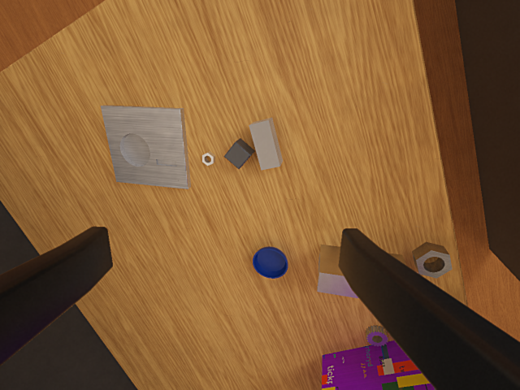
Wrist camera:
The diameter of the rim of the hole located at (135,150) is 2 inches.
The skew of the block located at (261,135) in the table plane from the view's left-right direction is 75°.
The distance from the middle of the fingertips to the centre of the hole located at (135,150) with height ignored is 9 inches.
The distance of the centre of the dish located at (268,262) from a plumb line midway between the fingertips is 8 inches.
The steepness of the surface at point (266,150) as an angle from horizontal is 0°.
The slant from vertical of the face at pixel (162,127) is 90°.
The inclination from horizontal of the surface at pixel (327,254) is 90°.
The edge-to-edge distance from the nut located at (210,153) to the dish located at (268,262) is 6 inches.
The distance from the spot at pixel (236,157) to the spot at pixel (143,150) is 6 inches.
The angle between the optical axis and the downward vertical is 26°.
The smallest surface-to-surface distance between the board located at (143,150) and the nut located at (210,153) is 1 inch.
